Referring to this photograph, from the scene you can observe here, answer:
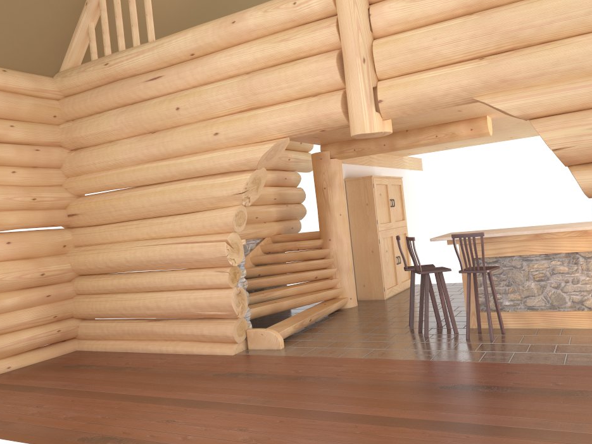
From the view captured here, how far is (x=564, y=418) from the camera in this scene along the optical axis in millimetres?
4267

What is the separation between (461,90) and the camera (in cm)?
592

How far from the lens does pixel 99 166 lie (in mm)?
8575

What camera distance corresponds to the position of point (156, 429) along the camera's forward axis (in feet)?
16.1

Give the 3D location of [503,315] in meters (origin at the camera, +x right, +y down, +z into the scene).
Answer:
(2.73, 1.23, 7.42)

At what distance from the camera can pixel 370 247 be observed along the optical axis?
35.9 feet

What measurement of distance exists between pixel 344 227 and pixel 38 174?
208 inches

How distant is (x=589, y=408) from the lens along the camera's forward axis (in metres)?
4.40

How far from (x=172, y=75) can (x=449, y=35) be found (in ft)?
12.6

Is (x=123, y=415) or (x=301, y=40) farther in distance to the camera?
(x=301, y=40)

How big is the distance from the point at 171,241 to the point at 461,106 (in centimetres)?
450

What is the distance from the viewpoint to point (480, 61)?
230 inches

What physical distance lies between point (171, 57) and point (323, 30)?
239 centimetres

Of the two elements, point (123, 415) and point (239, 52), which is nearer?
point (123, 415)

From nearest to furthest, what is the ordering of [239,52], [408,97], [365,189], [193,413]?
[193,413]
[408,97]
[239,52]
[365,189]

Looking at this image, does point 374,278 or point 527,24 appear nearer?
point 527,24

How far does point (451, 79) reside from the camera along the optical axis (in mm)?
5934

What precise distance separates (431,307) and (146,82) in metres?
5.80

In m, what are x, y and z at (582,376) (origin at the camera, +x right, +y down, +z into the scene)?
(2.62, 1.42, 5.19)

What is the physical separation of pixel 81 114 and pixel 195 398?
5270mm

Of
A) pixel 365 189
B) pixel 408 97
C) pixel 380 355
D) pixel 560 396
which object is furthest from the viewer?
pixel 365 189

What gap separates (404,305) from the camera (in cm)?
994

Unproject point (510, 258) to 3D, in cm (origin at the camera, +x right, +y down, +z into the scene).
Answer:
(282, 48, 742)
